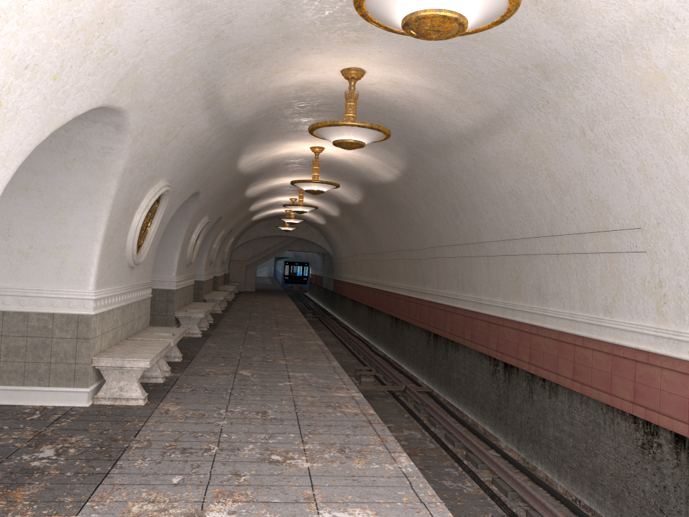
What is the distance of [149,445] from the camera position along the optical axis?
515cm

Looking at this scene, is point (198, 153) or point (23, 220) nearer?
point (23, 220)

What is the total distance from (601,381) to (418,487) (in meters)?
3.19

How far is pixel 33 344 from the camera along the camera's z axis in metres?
6.27

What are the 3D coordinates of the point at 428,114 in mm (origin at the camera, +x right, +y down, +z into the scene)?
(1150, -1971, 8188)

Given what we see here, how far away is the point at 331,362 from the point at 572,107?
595 cm

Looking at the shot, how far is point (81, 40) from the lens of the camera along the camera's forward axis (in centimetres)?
368

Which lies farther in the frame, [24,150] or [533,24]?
[533,24]

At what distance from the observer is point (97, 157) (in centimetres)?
585

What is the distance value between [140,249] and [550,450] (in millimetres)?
6184

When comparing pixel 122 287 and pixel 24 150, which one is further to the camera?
pixel 122 287

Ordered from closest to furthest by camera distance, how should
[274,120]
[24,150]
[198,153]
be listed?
[24,150], [198,153], [274,120]

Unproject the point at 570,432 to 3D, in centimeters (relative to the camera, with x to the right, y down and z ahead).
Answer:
(282, 217, 746)

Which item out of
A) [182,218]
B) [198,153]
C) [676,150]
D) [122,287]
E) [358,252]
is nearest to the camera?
[676,150]

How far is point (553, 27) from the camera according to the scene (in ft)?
16.2

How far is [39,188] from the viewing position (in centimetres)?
607

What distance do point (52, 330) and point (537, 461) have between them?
21.1 feet

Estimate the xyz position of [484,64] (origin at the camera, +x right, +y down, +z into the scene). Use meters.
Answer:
(1.43, -1.98, 6.12)

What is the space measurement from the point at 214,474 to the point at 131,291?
14.1 ft

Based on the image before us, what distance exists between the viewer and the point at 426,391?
13008 millimetres

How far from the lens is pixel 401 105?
8.25 meters

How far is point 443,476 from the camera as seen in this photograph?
8150 millimetres

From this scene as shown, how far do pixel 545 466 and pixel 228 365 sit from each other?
15.8 ft
